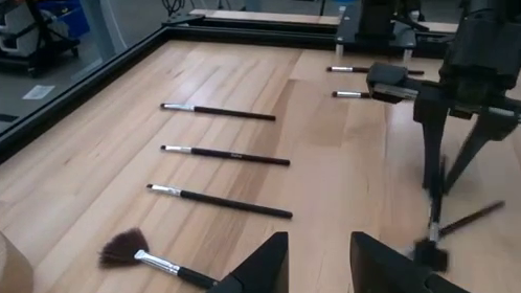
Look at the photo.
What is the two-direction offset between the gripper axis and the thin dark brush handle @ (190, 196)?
Left: 10.0 centimetres, down: 5.3 centimetres.
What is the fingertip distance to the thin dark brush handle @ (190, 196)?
21.8 centimetres.
